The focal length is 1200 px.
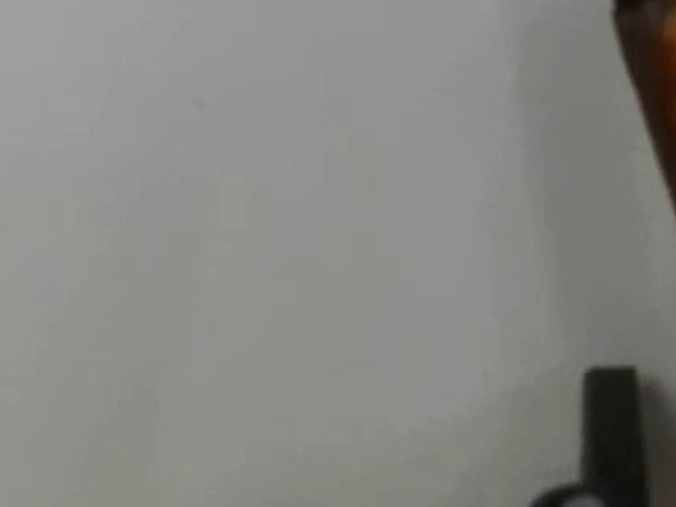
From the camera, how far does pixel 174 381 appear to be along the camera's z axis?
18.7cm

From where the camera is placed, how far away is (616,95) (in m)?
0.158

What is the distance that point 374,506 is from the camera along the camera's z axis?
18.4 centimetres

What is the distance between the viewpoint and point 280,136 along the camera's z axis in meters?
0.172

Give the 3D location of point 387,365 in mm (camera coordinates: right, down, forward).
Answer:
(7, 16, 177)

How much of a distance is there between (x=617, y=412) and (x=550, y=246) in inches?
1.16

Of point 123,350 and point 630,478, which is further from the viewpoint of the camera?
point 123,350

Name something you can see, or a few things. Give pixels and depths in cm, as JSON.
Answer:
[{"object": "worktop", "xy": [195, 139], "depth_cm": 17.5}]

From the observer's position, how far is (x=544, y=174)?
164 mm

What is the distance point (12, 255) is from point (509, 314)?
2.85 inches

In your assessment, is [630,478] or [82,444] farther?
[82,444]

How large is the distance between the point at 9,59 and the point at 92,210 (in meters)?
0.023

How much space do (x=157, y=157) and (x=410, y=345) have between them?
0.143 ft

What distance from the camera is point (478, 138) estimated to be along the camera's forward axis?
0.540ft

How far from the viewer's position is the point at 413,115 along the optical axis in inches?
6.54

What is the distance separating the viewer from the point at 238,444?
18.7cm

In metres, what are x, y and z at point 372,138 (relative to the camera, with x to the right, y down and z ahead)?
(0.005, -0.016, 0.169)
